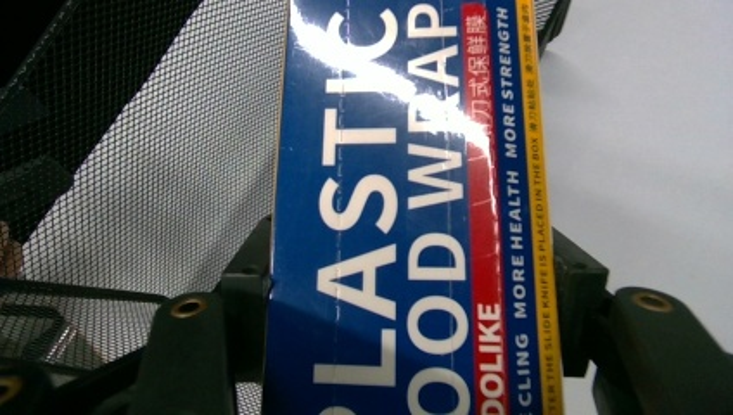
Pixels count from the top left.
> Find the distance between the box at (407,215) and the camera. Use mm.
Approximately 73 millimeters
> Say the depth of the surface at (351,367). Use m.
Approximately 0.068 meters
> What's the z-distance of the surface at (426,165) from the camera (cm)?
Approximately 7.5 centimeters
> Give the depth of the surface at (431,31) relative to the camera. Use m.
Approximately 0.081 meters
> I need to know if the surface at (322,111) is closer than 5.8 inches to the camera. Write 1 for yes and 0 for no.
1
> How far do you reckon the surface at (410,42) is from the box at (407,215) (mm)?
Approximately 38 millimeters
